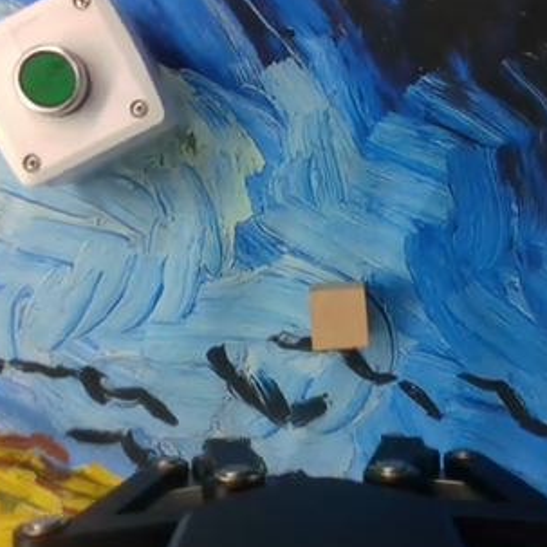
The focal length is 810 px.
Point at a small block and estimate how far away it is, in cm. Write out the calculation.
Location: (336, 298)
Edge pixels: (336, 283), (340, 350)
Span in the image = sqrt((340 - 336)^2 + (350 - 283)^2) = 67 px
Real span: about 3.3 cm
Depth = focal length * real span / span in the image = 810 * 3.3 / 67 = 39.9 cm
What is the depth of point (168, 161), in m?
0.43
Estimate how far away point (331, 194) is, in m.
0.43
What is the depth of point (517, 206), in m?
0.43
